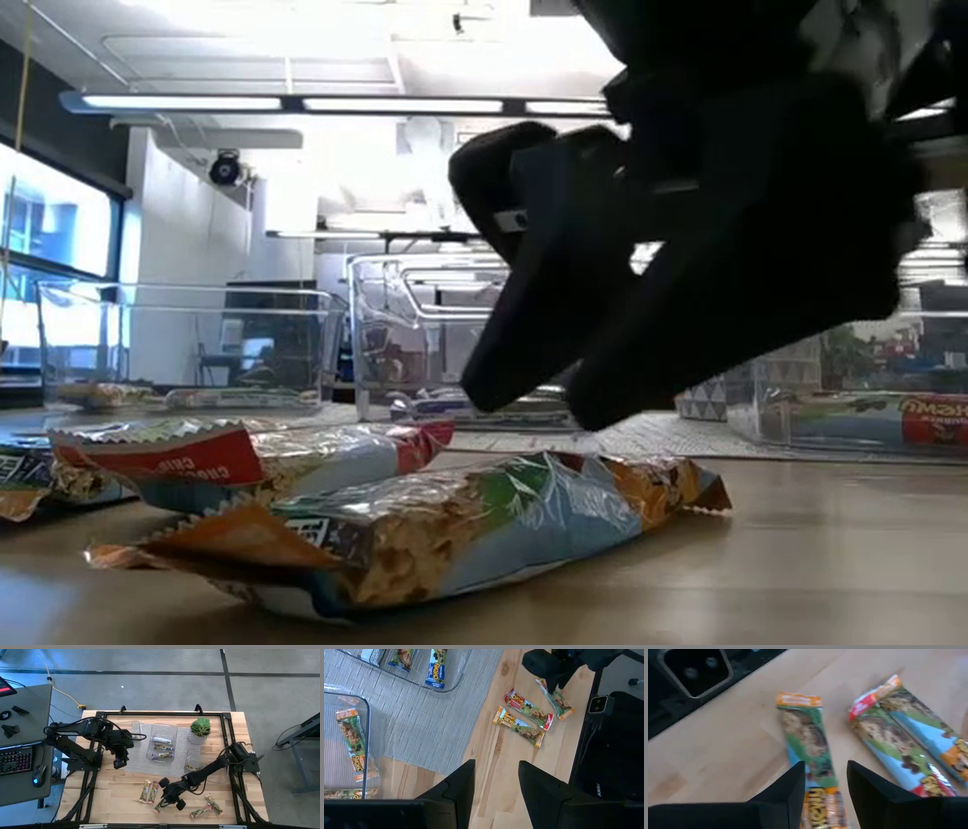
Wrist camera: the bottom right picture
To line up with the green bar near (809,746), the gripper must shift left.
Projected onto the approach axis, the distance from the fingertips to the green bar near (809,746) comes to 2.3 cm.
